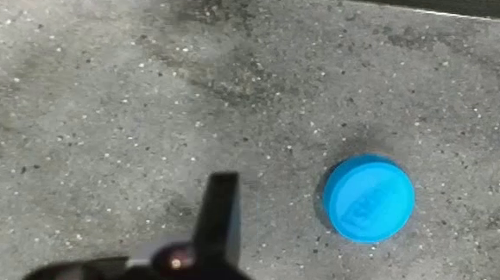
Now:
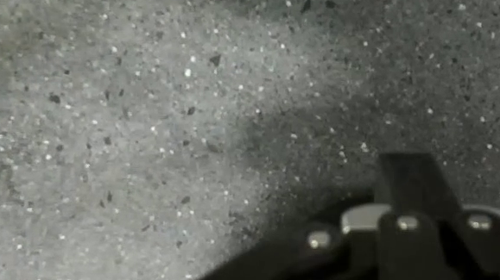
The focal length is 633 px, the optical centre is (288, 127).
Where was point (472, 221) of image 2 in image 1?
on the gripper
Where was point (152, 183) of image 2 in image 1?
out of view
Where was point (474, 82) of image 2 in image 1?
[127, 190]
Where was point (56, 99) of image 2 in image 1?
out of view
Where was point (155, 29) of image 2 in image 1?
out of view
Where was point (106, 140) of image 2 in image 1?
out of view
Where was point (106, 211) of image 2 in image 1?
out of view
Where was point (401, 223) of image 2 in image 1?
on the gripper
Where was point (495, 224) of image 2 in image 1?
on the gripper
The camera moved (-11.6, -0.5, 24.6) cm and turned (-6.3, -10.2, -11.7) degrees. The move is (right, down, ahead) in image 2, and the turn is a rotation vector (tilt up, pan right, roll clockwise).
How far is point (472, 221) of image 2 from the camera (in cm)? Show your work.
Match in image 1: it moves with the camera, so can't triangulate
Estimated depth ≈ 12.8 cm
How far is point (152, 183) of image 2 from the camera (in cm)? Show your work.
Match in image 1: out of view, so can't triangulate
Estimated depth ≈ 29.2 cm
